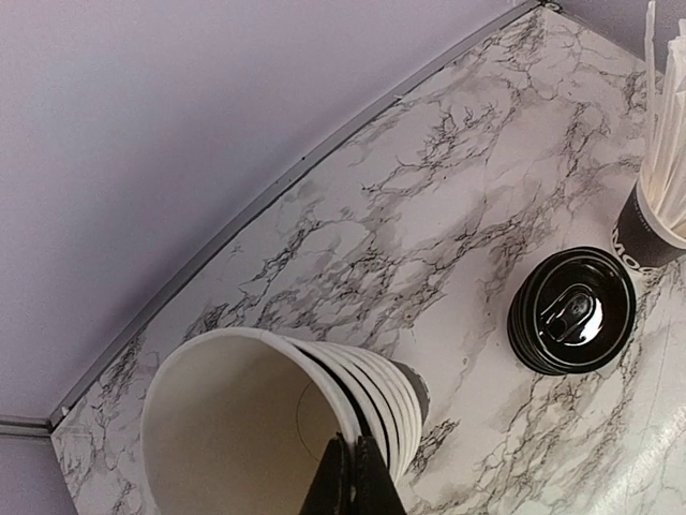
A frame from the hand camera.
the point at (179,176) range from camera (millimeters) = 362
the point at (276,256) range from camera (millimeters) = 405
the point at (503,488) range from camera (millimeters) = 260
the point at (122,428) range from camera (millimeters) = 386
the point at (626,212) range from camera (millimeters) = 252
